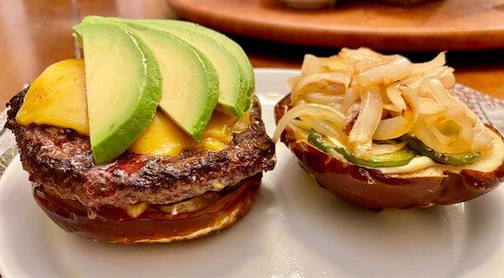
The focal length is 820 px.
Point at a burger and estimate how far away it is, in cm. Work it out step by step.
Position in the image: (144, 133)
Edge pixels: (16, 138), (263, 128)
Size in the image = √((263 − 16)² + (138 − 128)²) = 247 px
Physical size ≈ 11.1 cm
Depth = focal length × physical size ÷ size in the image = 820 × 11.1 ÷ 247 = 36.9 cm
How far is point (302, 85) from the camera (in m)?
0.43
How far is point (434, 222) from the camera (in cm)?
40.2
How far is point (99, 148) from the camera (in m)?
0.35
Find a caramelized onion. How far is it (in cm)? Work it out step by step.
Position in the image: (383, 103)
Edge pixels: (287, 85), (485, 128)
Size in the image = √((485 − 287)² + (128 − 85)²) = 203 px
Physical size ≈ 9.9 cm
Depth = focal length × physical size ÷ size in the image = 820 × 9.9 ÷ 203 = 40.0 cm
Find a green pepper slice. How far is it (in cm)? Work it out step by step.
Position in the image: (370, 161)
Edge pixels: (308, 142), (408, 162)
Size in the image = √((408 − 308)² + (162 − 142)²) = 102 px
Physical size ≈ 4.7 cm
Depth = focal length × physical size ÷ size in the image = 820 × 4.7 ÷ 102 = 37.8 cm
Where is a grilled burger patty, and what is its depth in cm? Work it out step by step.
Position in the image: (131, 169)
Edge pixels: (23, 161), (272, 166)
Size in the image = √((272 − 23)² + (166 − 161)²) = 249 px
Physical size ≈ 10.9 cm
Depth = focal length × physical size ÷ size in the image = 820 × 10.9 ÷ 249 = 35.9 cm
